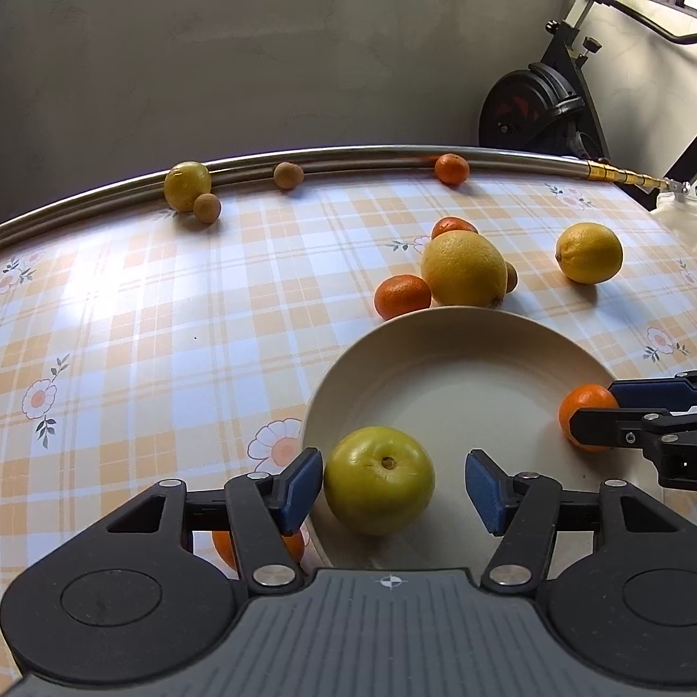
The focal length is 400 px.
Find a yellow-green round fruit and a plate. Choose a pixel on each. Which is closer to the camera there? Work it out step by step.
Yellow-green round fruit: at (379, 475), depth: about 13.8 cm
Plate: at (460, 378), depth: about 23.5 cm
Compare the depths: 13.8 < 23.5
Answer: yellow-green round fruit
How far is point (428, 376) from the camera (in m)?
0.231
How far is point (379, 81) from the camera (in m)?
1.135
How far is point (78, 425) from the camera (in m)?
0.180
